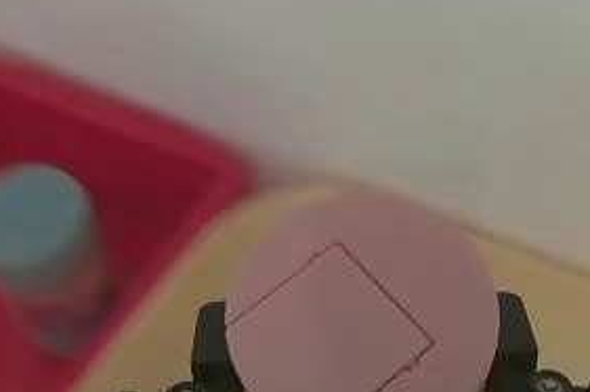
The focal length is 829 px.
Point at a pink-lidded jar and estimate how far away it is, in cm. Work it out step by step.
Position in the image: (364, 344)
Edge pixels: (242, 385), (489, 279)
Span in pixels = √((489 − 242)² + (385 − 279)²) = 269 px
Physical span ≈ 5.1 cm
Distance = focal length × physical span / span in pixels = 829 × 5.1 / 269 = 15.7 cm
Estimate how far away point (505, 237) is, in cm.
32.4
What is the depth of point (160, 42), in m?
0.351
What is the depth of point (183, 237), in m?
0.330
